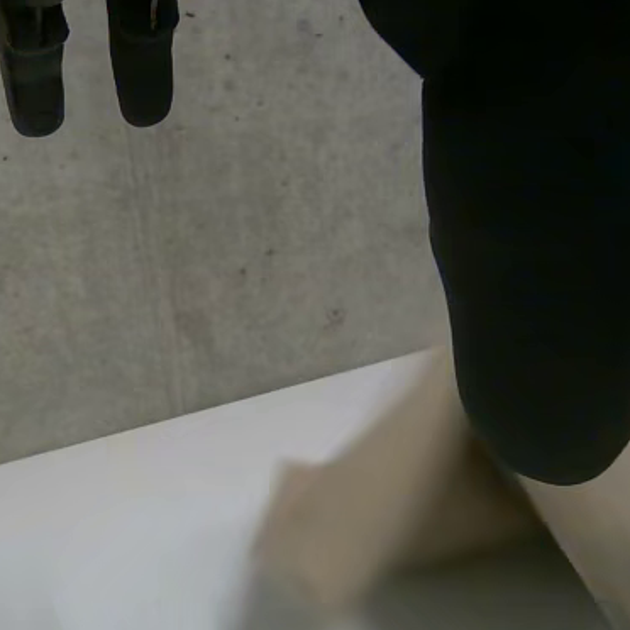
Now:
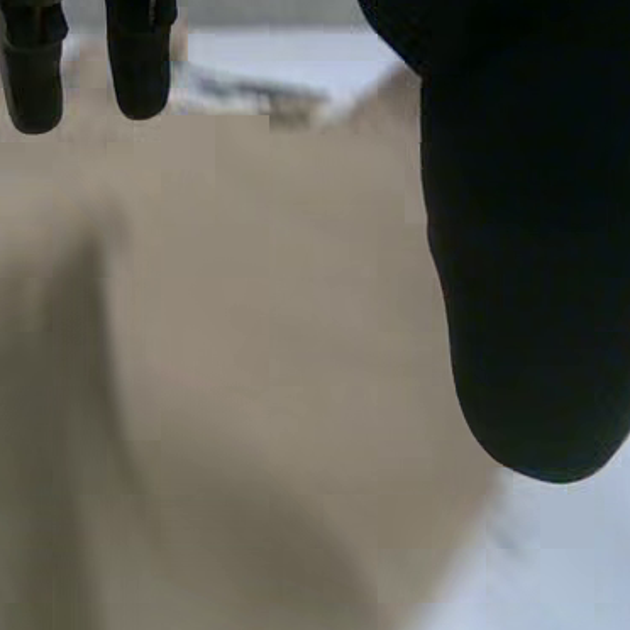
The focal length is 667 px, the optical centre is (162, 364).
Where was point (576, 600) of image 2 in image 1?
out of view
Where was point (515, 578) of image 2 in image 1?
out of view
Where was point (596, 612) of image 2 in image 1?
out of view
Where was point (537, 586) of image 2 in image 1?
out of view
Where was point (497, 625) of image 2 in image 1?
out of view
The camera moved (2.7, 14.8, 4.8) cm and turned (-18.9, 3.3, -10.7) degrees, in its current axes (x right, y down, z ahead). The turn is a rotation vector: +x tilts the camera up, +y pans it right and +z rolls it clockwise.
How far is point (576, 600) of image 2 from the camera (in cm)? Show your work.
Same point in image 1: out of view, so can't triangulate
Depth by eye ≈ 28.8 cm
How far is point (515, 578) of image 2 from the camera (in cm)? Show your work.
Same point in image 1: out of view, so can't triangulate
Depth by eye ≈ 29.0 cm
